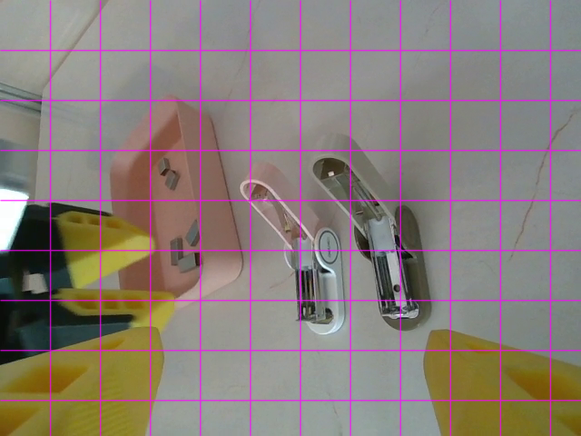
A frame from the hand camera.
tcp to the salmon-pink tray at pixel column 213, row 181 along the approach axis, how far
21.0 centimeters
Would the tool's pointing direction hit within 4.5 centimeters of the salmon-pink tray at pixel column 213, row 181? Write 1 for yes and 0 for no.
0
